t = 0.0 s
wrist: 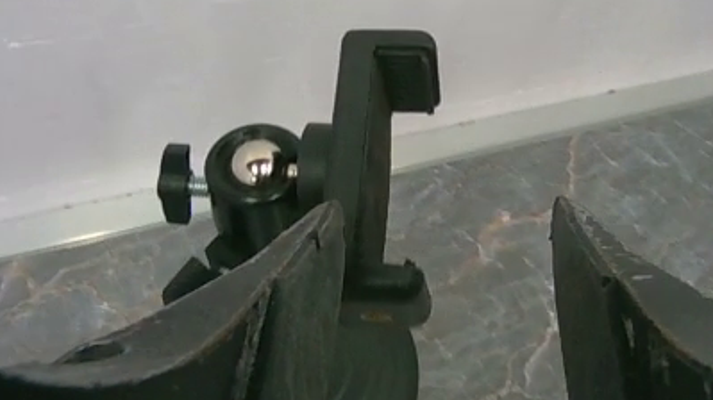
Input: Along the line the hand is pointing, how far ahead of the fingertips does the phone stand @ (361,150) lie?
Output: ~24 mm
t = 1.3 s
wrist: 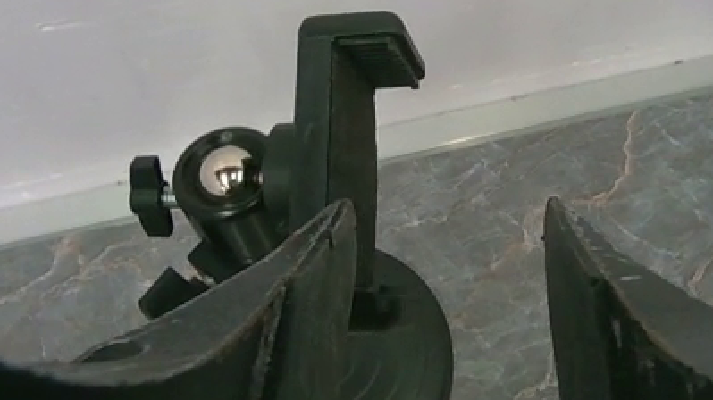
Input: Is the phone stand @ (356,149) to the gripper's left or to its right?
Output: left
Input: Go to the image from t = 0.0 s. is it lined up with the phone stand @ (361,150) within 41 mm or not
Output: yes
